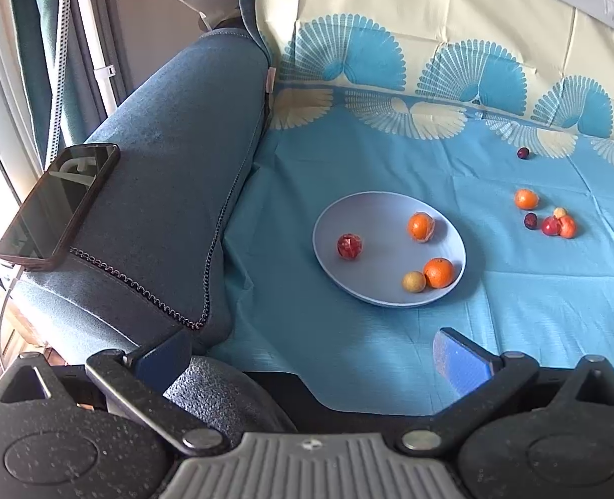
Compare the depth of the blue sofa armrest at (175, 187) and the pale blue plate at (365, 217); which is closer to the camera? the blue sofa armrest
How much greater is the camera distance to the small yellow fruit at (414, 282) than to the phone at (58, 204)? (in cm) 14.1cm
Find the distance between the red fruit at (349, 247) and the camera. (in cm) 45.5cm
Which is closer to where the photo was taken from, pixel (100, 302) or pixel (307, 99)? pixel (100, 302)
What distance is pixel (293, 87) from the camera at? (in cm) 74.3cm
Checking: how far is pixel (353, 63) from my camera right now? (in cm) 70.5cm
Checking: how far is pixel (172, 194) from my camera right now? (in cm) 35.9cm
